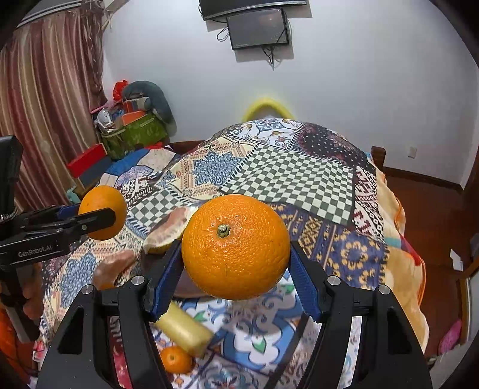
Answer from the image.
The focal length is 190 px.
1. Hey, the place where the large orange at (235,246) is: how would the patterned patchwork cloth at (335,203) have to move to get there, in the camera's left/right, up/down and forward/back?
Left by 17.9 centimeters, then down by 1.5 centimeters, then back by 20.7 centimeters.
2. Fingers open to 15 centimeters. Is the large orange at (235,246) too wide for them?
No.
